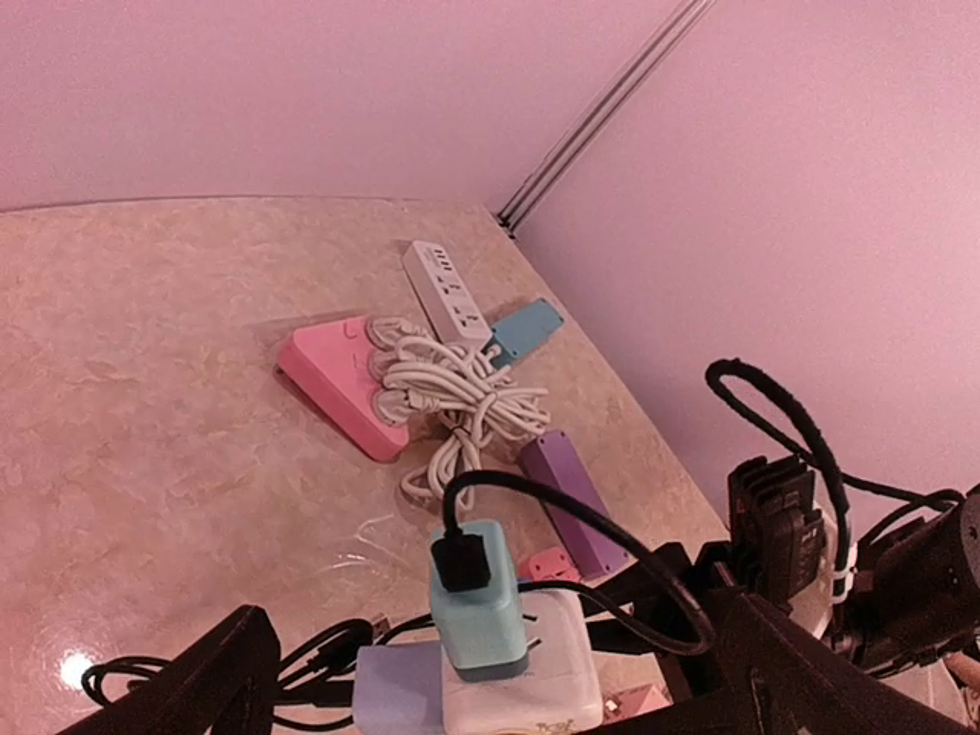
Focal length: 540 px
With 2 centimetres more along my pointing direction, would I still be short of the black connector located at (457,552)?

Yes

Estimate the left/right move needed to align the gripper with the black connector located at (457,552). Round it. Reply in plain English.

Roughly 1 centimetre left for the black connector located at (457,552).

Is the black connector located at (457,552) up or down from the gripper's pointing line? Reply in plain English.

To aim directly at the black connector located at (457,552), the end effector must shift, in its own frame, down.

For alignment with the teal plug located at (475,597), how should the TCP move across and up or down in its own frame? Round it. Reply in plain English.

Aligning the claw with the teal plug located at (475,597) in the tool frame takes 1 centimetre to the left and 4 centimetres down.

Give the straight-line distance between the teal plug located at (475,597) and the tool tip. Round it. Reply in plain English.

About 6 centimetres.

